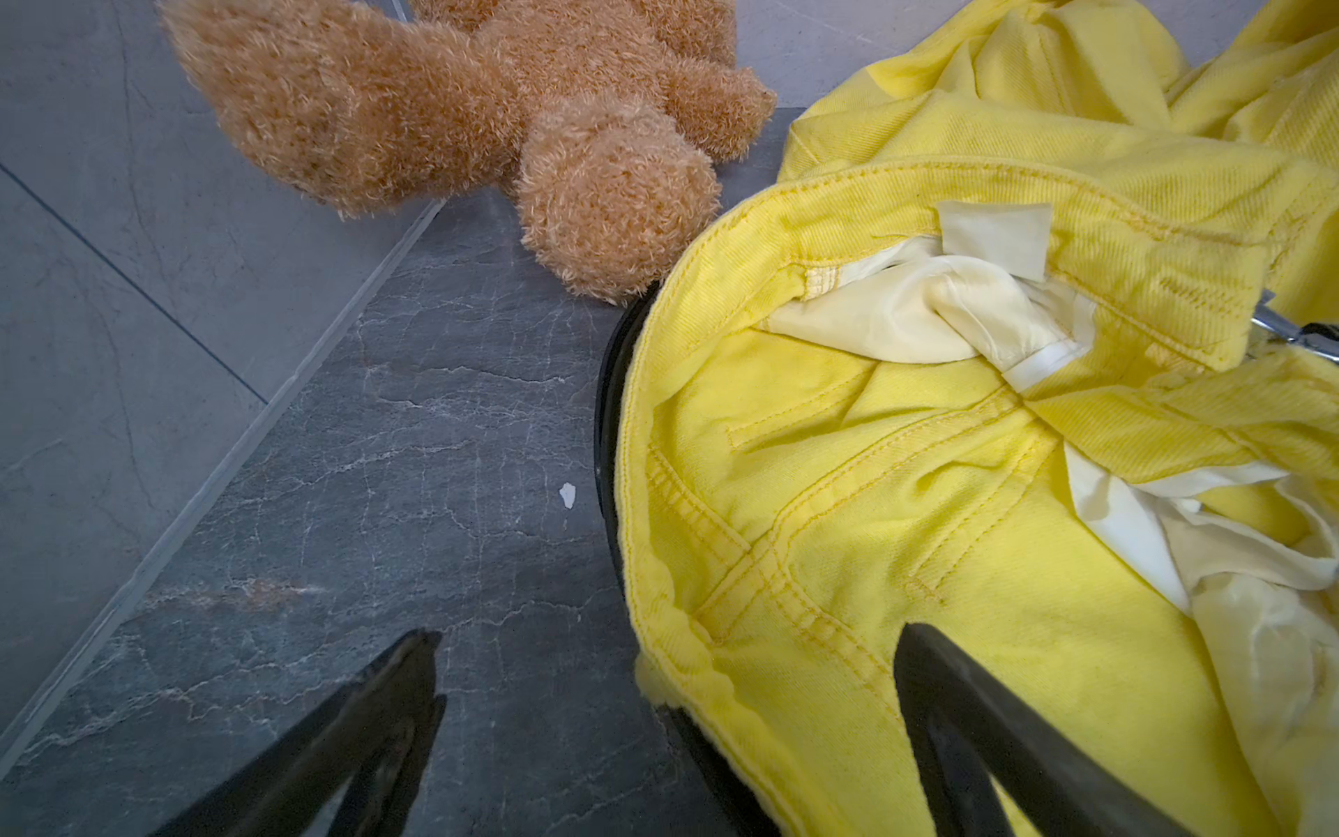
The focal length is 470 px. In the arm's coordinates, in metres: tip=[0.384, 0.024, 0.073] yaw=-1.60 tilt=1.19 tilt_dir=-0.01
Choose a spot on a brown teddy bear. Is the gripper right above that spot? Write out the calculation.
Brown teddy bear: pixel (506, 109)
Going straight down, the gripper lands at: (680, 719)
Error right in the image ≈ -0.078 m
Error up in the image ≈ 0.228 m
Image right, in the arm's axes = (cos(yaw), sin(yaw)) = (cos(-1.60), sin(-1.60)) = (-0.029, -1.000)
Image up, in the arm's axes = (-sin(yaw), cos(yaw)) = (1.000, -0.029)
Move = error right × image right + error up × image up = -0.078 × (-0.029, -1.000) + 0.228 × (1.000, -0.029) = (0.230, 0.071) m
Target = tip + move = (0.384, 0.024) + (0.230, 0.071) = (0.614, 0.095) m
Length of the move = √(0.230² + 0.071²) = 0.241 m
Lined up (within 0.02 m)? 0.241 ≥ 0.02, so no
